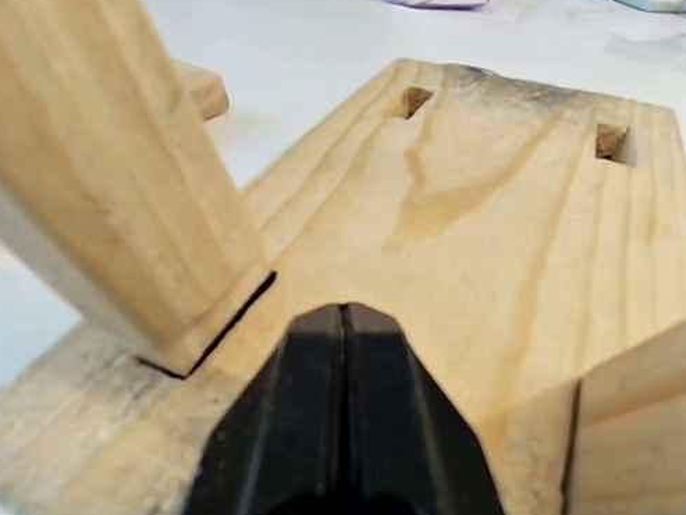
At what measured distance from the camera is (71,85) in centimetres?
6.8

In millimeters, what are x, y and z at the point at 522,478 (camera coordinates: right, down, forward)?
(35, 43, 79)

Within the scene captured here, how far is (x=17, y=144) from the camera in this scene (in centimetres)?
6.4

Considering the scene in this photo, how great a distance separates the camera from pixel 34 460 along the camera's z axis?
0.076 metres

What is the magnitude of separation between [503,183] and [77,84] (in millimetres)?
125

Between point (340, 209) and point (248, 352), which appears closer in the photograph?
point (248, 352)

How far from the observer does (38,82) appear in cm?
6.4

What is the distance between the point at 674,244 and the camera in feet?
0.420

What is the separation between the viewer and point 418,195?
0.144m

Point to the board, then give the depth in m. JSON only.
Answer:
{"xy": [505, 226], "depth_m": 0.132}

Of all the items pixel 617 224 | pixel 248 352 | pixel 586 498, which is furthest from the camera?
pixel 617 224

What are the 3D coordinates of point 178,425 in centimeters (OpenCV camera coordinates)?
(-3.4, 3.5, 8.4)

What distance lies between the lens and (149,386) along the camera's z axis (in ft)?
0.280

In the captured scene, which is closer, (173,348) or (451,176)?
(173,348)

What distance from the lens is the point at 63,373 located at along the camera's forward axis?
0.087 m

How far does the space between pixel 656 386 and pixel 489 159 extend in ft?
0.344

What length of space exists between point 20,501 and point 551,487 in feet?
0.323
